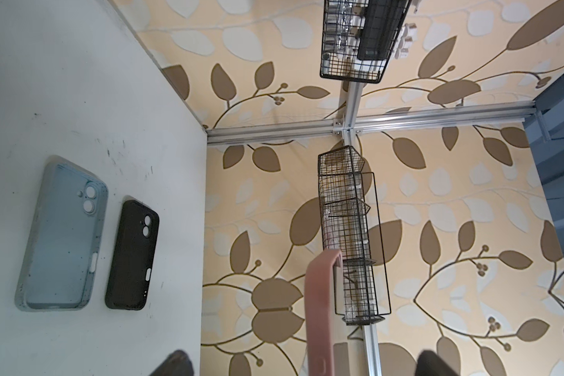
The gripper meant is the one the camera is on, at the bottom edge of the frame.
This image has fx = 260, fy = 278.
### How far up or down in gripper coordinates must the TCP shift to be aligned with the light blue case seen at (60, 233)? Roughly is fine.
Go 6 centimeters down.

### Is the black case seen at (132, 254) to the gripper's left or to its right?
From what I can see, left.

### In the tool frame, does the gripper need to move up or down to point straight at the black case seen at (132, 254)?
Move down.

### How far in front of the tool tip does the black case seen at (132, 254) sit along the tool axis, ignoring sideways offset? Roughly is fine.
27 centimeters in the pointing direction.

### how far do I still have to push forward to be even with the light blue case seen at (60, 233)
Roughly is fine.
19 centimeters more.

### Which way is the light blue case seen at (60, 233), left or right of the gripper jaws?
Going by the photo, left.

